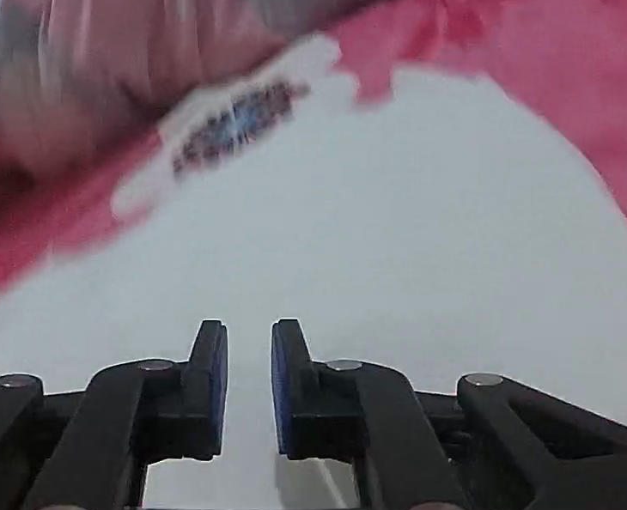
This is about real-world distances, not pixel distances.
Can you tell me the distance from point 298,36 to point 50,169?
29.7 centimetres

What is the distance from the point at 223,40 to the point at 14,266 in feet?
0.950

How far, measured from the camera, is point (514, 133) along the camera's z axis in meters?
0.245

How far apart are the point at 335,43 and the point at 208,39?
0.411 ft

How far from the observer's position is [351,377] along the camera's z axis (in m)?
0.101

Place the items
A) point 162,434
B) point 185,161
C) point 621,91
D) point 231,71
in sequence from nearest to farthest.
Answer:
1. point 162,434
2. point 621,91
3. point 185,161
4. point 231,71

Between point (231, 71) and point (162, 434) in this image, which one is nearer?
point (162, 434)

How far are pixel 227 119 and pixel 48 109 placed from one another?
18.1 cm

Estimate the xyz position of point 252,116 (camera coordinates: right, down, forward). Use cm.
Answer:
(-5.0, -11.4, 52.0)

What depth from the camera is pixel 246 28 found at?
580 millimetres

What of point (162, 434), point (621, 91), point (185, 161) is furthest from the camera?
point (185, 161)

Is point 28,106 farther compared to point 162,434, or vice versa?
point 28,106

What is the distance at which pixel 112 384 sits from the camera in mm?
91

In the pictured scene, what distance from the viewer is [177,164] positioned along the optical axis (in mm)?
526

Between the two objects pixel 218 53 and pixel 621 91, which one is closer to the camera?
pixel 621 91

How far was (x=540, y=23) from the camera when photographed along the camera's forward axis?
38.3 cm

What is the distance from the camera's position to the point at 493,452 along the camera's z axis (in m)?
0.079

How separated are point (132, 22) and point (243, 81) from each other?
0.120 m

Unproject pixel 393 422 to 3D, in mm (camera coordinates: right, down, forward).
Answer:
(11, 23, 84)

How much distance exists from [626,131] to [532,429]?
201 millimetres

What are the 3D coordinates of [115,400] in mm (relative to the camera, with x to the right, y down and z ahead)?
(-27, 21, 86)

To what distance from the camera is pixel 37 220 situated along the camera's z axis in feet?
1.974

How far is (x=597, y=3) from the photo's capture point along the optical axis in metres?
0.363
